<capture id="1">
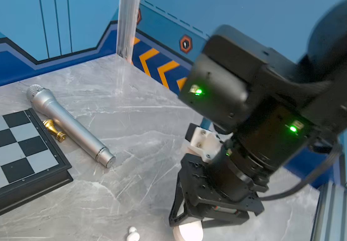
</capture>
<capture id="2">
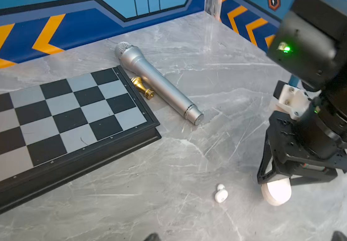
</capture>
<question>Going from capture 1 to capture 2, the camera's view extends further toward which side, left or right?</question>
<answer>left</answer>
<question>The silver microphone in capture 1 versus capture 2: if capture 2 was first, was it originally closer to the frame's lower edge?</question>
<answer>no</answer>
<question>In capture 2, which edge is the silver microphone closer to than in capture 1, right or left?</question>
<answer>right</answer>
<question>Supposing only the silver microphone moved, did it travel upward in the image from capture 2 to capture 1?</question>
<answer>no</answer>
